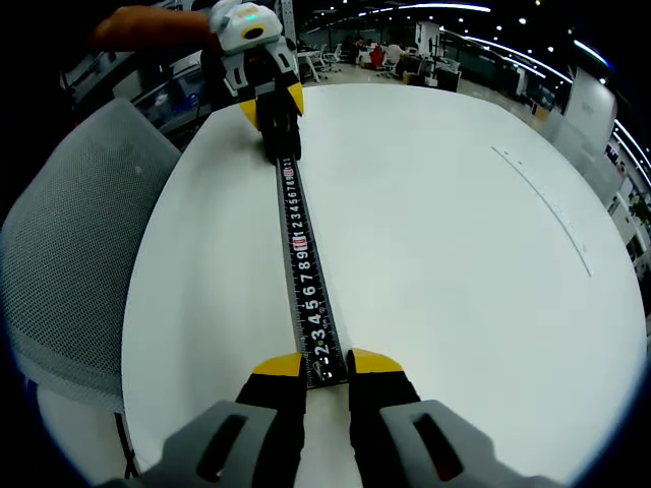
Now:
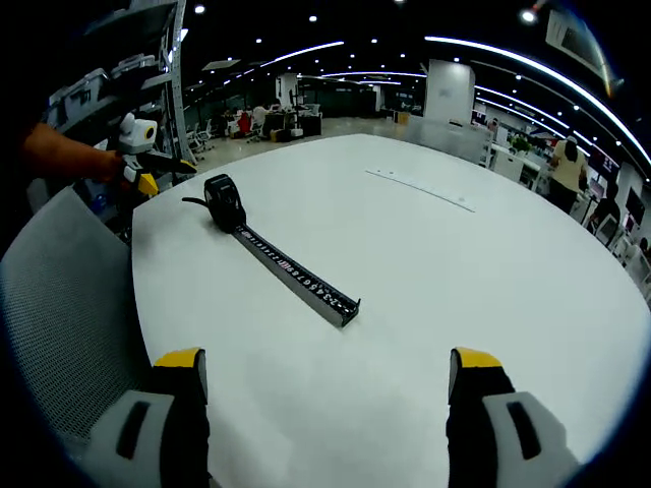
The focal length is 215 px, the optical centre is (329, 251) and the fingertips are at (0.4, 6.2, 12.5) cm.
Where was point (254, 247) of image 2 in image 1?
[284, 195]
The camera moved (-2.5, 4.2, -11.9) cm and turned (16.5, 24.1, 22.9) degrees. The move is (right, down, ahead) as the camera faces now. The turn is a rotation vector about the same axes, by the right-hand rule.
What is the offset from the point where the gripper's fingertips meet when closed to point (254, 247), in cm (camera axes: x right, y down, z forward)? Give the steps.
Same point in image 1: (284, 195)
Lens distortion: small
Corrected for the turn = (284, 195) rotated by (-16.5, -24.1, -22.9) degrees = (167, 299)
Parallax in x = 167 − 254 = -87 px
Pixels from centre = 167 − 329 = -162 px
Depth = (focal length × move right − pixels from centre × move ahead) / parallax = (215 × (-2.5) − (-162) × (-11.9)) / (-87) = (-537.5 − 1927.8) / (-87) = -2465.3 / (-87) = 28.3 cm
Right of the camera ≈ -10.2 cm
Down from the camera ≈ -0.5 cm
Offset = (right, down, depth) − fingertips = (-10.2, -0.5, 28.3) − (0.4, 6.2, 12.5) = (-10.6, -6.7, 15.8) cm
Between the fingers? no
